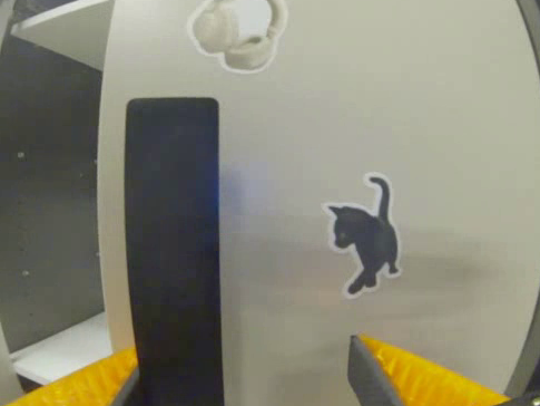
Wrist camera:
The camera sees pixel (479, 289) at a depth of 16.5 centimetres.
Along the depth axis, pixel (3, 392) lies beyond pixel (441, 230) by 9.9 centimetres.
Pixel (41, 192) and pixel (23, 27) sit about 23.5 centimetres from each other.
The extra depth of pixel (69, 39) over pixel (23, 27) is 6.1 centimetres.
A straight line from pixel (69, 39) to pixel (441, 230) would be 46.1 centimetres long.
Relative to the camera, pixel (41, 192) sits at a depth of 38.0 centimetres.
Going straight from pixel (467, 32) to pixel (479, 289) covers 16.2 centimetres.
The distance between the lens and pixel (467, 32) is 16.0 centimetres.
